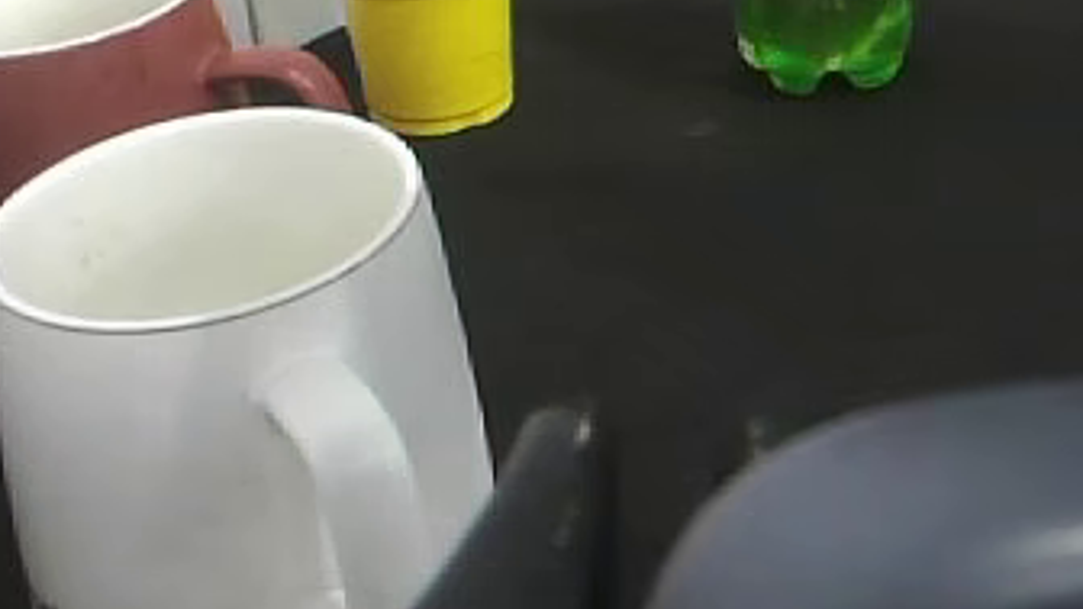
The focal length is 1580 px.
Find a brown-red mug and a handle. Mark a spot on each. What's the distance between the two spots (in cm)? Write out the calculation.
Brown-red mug: pixel (33, 56), depth ≈ 37.7 cm
Handle: pixel (327, 414), depth ≈ 24.6 cm
Gap across the image ≈ 11.1 cm
Depth gap = 37.7 - 24.6 = 13.1 cm
Distance = sqrt(gap across the image^2 + depth gap^2) = sqrt(11.1^2 + 13.1^2) = 17.2 cm
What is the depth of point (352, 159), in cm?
31.2
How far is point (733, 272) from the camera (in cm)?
41.0
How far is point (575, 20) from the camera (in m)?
0.579
